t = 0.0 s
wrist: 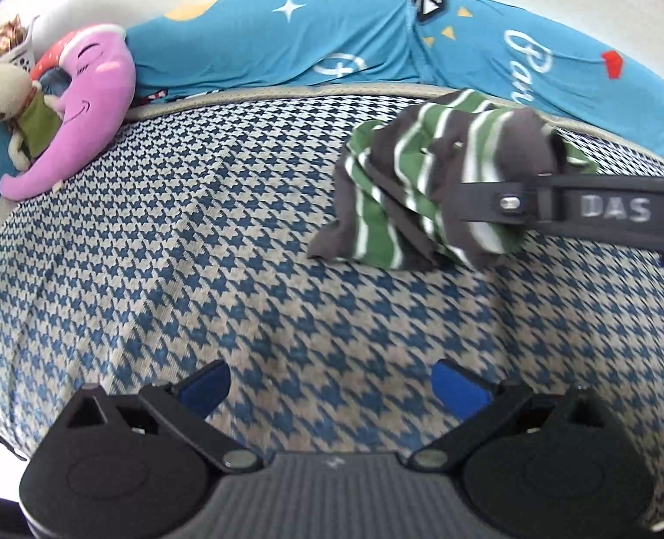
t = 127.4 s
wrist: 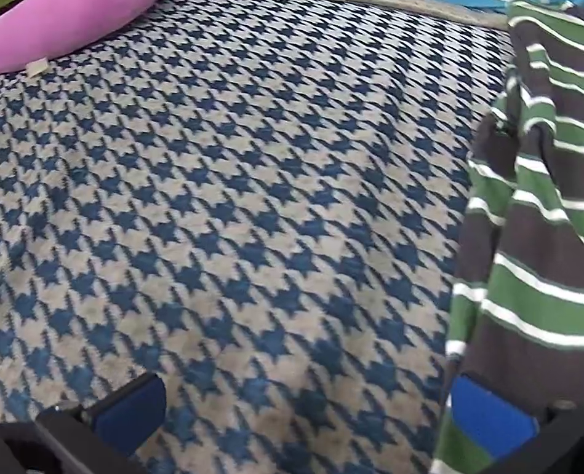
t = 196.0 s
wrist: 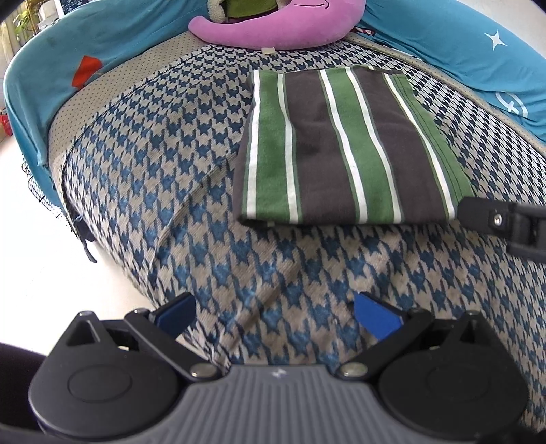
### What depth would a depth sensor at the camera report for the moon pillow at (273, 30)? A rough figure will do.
31 cm

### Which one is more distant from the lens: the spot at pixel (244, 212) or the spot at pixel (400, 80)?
the spot at pixel (400, 80)

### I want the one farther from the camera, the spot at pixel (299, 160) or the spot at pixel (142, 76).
the spot at pixel (142, 76)

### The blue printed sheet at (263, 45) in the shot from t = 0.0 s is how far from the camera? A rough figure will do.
40 cm

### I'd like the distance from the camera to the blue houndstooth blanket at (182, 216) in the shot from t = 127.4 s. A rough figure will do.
23 cm

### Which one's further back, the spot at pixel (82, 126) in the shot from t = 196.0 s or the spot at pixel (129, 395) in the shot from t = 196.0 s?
the spot at pixel (82, 126) in the shot from t = 196.0 s

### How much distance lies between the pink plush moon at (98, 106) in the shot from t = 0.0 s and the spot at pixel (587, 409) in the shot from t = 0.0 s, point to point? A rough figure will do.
56 cm

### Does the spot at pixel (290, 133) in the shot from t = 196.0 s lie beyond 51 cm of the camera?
no

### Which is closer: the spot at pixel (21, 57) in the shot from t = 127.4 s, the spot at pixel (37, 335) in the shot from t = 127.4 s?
the spot at pixel (37, 335) in the shot from t = 127.4 s

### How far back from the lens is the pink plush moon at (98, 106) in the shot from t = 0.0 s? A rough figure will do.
33 cm

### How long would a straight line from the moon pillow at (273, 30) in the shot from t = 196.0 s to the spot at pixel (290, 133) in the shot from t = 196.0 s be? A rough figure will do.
25 cm

